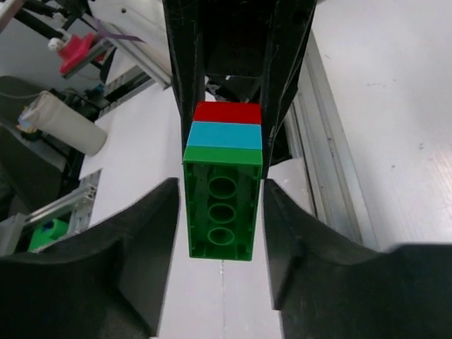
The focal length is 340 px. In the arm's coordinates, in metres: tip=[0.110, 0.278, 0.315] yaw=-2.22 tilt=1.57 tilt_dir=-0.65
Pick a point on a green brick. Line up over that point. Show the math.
Green brick: at (221, 205)
Where the gripper would land: (219, 185)
Offset right in the image ≈ -0.004 m
Offset up in the image ≈ -0.005 m
Image right, in the arm's axes = (cos(yaw), sin(yaw)) = (cos(-2.22), sin(-2.22)) = (-0.605, -0.797)
Image up, in the arm's axes = (-sin(yaw), cos(yaw)) = (0.797, -0.605)
Move = offset right · image right + offset up · image up = -0.004 · (-0.605, -0.797) + (-0.005) · (0.797, -0.605) = (-0.002, 0.006) m
New position = tip + move = (0.110, 0.278) + (-0.002, 0.006) = (0.108, 0.284) m
Length of the move = √((-0.002)² + 0.006²) = 0.006 m
Lined up to begin with (within 0.02 m)? 0.006 < 0.02, so yes
